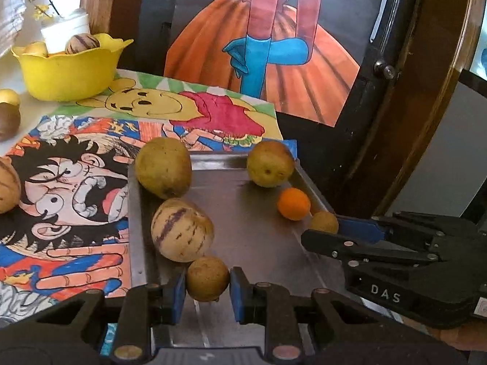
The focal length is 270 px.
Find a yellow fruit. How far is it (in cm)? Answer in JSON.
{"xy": [270, 160], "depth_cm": 26.6}
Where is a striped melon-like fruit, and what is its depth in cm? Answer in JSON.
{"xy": [182, 231], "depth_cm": 18.4}
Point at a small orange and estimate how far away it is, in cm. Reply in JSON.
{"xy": [292, 201], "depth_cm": 25.4}
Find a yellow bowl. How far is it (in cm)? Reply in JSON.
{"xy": [56, 77], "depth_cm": 33.0}
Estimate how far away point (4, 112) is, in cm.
26.7
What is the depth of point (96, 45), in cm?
32.1
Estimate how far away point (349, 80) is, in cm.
72.1
